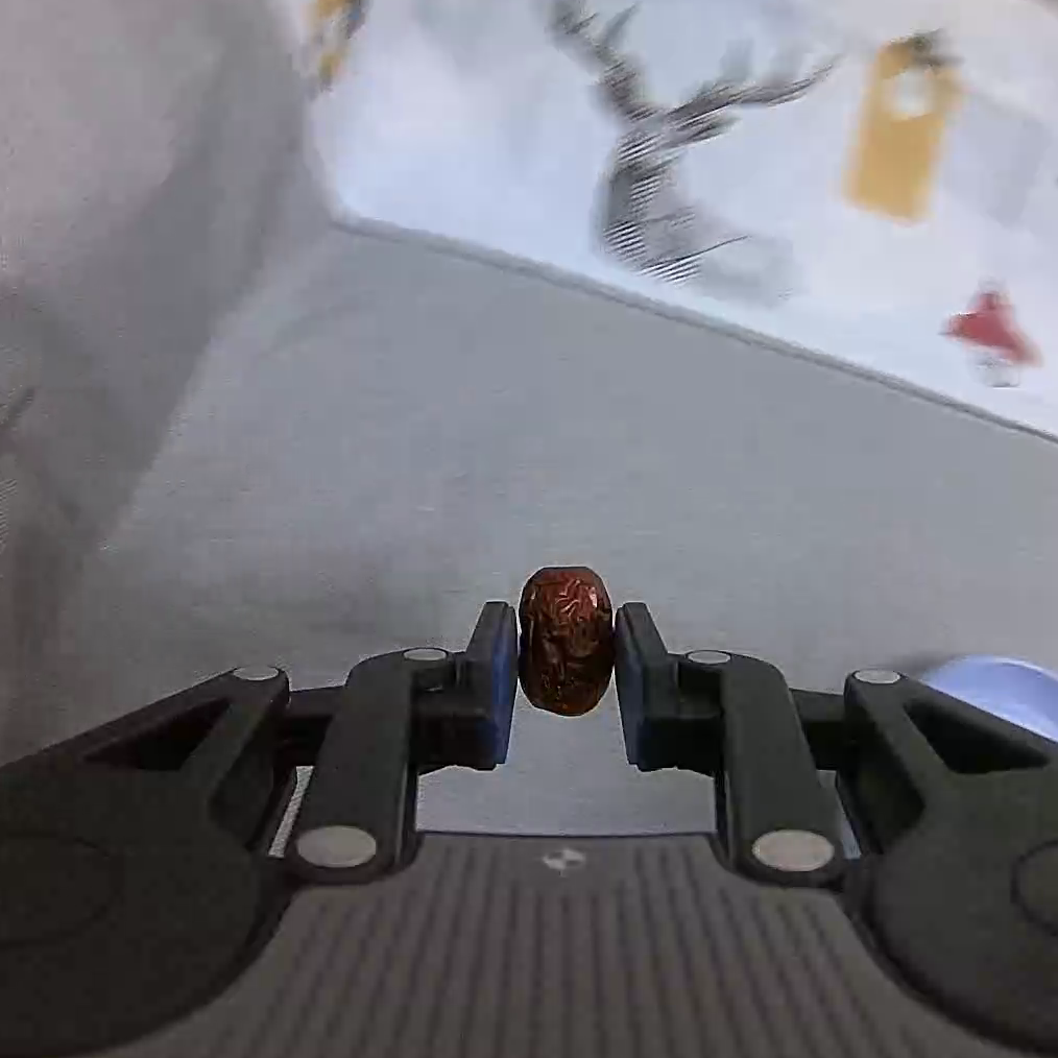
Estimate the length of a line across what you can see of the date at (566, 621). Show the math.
Real size ≈ 2.9 cm
Opposite edges: (566, 567), (566, 716)
Size in pixels = 716 − 567 = 149 px
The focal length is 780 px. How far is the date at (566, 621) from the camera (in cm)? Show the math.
Distance = focal length × real size ÷ size in pixels = 780 × 2.9 ÷ 149 = 15.2 cm
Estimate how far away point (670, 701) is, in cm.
10.2
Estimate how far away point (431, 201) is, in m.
0.382
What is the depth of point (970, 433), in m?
0.410
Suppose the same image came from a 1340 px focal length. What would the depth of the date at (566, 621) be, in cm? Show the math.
Distance = focal length × real size ÷ size in pixels = 1340 × 2.9 ÷ 149 = 26.1 cm
